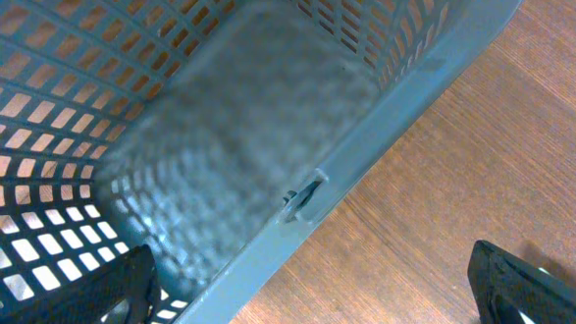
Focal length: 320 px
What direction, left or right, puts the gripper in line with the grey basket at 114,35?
Left.
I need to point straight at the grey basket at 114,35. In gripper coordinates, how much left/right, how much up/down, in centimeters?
Left 20.3 centimeters; up 3.4 centimeters.
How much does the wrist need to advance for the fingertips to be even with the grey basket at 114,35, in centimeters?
26.5 centimeters.
